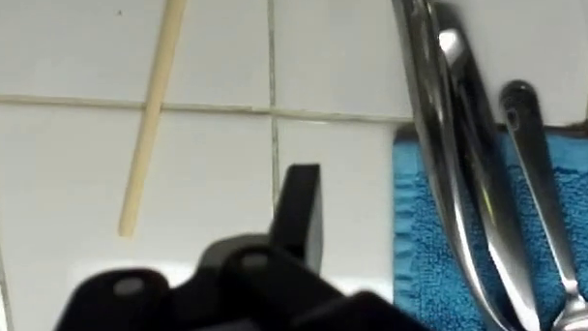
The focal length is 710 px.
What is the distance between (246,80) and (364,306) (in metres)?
0.163

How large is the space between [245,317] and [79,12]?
0.172 metres

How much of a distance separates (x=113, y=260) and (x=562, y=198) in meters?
0.173

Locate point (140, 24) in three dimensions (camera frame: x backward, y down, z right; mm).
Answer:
(-250, -49, -52)

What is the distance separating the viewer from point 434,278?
0.266 metres

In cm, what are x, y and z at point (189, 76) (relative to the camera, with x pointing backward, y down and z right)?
(-25.4, -3.1, -3.6)

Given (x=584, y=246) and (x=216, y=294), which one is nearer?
(x=216, y=294)

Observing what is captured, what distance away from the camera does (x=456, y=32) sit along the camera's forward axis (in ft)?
0.751

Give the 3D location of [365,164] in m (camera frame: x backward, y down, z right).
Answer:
(-0.256, -0.001, 0.026)

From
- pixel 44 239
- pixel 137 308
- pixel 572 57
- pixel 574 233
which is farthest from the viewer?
pixel 44 239

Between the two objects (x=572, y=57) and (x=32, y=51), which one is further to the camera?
(x=32, y=51)

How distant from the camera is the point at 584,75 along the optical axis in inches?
8.97

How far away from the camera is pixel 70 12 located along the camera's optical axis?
252 millimetres

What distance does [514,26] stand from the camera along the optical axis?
225mm

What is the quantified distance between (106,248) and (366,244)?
0.101 metres

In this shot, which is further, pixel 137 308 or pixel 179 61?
pixel 179 61

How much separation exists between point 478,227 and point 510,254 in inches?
0.58

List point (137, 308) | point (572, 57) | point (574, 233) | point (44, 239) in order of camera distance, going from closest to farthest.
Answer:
1. point (137, 308)
2. point (572, 57)
3. point (574, 233)
4. point (44, 239)

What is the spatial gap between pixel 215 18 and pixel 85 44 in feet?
0.157

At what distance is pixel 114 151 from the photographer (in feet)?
0.892

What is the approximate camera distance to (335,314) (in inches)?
3.80

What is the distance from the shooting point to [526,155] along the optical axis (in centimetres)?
23.9

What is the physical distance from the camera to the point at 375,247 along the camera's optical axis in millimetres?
269
